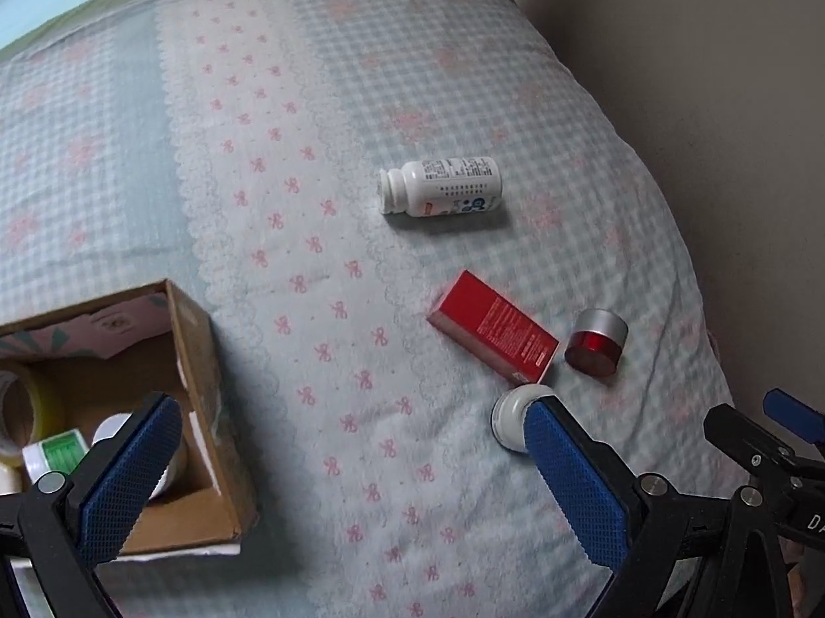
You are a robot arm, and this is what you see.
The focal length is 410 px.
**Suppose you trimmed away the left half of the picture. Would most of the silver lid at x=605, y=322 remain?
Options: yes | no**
yes

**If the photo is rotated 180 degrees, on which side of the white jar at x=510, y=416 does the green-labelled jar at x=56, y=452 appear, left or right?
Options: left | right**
right

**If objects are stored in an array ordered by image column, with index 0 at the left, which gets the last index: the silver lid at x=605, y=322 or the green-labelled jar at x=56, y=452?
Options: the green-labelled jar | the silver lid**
the silver lid

